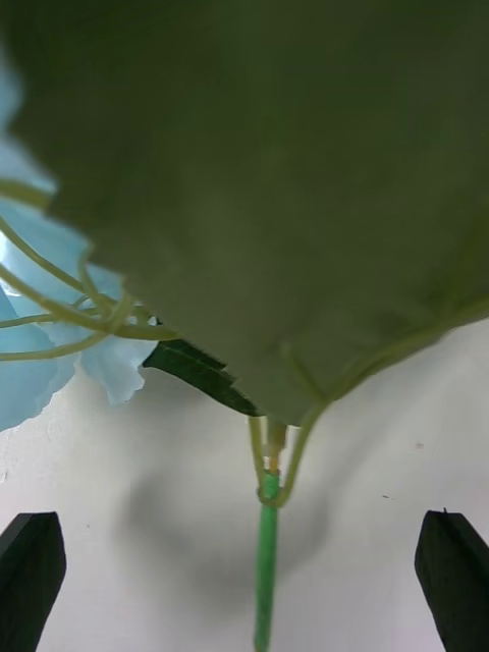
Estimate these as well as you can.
Check whether the distance from the camera to the spot at pixel (208,444) exceeds 20 cm. Yes or no?
No.
distance from camera to the spot at pixel (222,578)? Measure in cm. Reply in plain English.
About 12.9 cm from the camera.
What's the distance to the spot at pixel (74,520) from the camera position? Measure in cm. Reply in plain English.
Around 12.9 cm.
Estimate how far from the lens the spot at pixel (155,480) is. Measure in cm. Reply in plain English.
Around 13.0 cm.
What's the distance to the spot at pixel (34,366) from the camera position? Measure in cm. Reply in plain English.
Roughly 12.1 cm from the viewpoint.
For the log: distance between the spot at pixel (74,520) and the spot at pixel (155,480)? Measure in cm. Reply in plain English.
Roughly 2.9 cm in a straight line.
the depth at the spot at pixel (347,647)? Measure in cm. Reply in plain English.
Approximately 12.8 cm.
